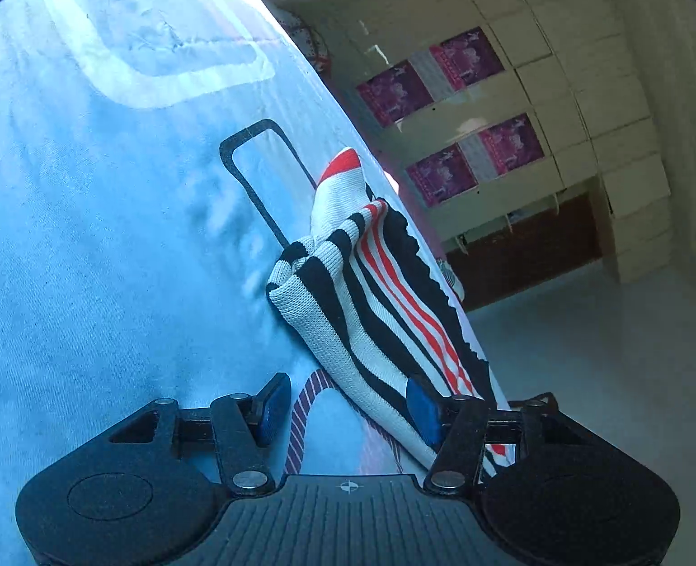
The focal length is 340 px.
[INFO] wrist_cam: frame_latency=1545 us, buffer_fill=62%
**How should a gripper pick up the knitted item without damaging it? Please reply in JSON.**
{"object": "knitted item", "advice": "Pinch a fold of the fabric gently, lift it slowly, and avoid snagging the knit or grabbing the sheet underneath."}

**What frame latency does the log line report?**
1545 us

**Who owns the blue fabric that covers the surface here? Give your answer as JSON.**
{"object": "blue fabric", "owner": null, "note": "The photo can't show who owns it."}

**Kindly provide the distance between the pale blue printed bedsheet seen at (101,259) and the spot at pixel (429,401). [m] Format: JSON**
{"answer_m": 0.12}

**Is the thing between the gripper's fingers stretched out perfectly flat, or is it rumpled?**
Rumpled, with some folds

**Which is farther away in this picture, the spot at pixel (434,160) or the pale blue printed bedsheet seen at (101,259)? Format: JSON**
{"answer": "spot at pixel (434,160)"}

